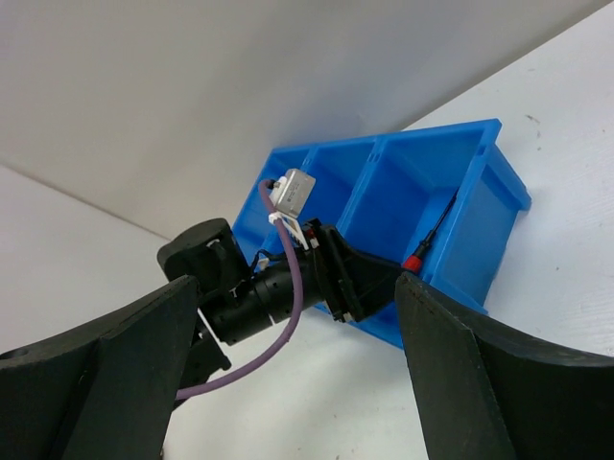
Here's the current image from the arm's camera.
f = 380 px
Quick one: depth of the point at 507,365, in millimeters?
65
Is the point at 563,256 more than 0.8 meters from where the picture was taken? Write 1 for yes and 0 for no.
0
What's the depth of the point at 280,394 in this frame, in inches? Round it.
22
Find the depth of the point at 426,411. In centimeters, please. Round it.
11
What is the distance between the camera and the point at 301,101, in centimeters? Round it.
63
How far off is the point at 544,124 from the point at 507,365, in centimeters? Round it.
47
